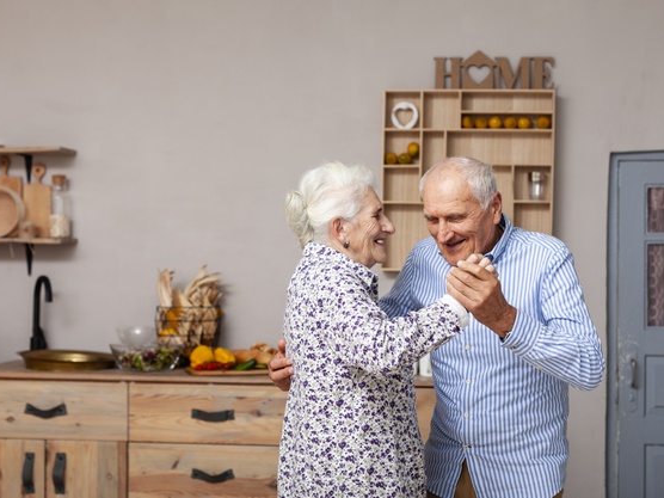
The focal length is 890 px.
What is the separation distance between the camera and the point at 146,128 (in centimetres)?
440

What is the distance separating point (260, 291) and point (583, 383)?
2.49 m

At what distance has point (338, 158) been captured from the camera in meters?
4.32

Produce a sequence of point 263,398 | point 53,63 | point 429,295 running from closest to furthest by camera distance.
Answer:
point 429,295 < point 263,398 < point 53,63

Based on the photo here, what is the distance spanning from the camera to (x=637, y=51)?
419cm

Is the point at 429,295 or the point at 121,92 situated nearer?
the point at 429,295

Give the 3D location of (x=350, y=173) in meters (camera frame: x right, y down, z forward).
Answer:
(0.05, -0.19, 2.26)

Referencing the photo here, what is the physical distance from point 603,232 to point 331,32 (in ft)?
5.29

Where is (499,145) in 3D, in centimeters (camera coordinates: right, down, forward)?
(79, -49, 419)

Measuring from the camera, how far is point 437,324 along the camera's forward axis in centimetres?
189

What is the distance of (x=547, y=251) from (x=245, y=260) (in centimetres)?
231

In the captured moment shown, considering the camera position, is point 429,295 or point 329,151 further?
point 329,151

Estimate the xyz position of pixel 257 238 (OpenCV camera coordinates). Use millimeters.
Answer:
(-366, -53, 4356)

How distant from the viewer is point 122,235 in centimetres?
440

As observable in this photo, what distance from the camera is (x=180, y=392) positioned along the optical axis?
3.81 metres

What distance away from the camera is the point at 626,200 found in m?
4.21

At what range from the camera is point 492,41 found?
4234 mm

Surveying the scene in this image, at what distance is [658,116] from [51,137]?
294cm

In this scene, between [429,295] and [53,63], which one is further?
[53,63]

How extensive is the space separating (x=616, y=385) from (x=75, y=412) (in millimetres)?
2485

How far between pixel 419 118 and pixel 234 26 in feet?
3.37

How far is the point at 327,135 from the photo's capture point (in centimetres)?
431

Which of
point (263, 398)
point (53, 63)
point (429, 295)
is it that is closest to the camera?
point (429, 295)
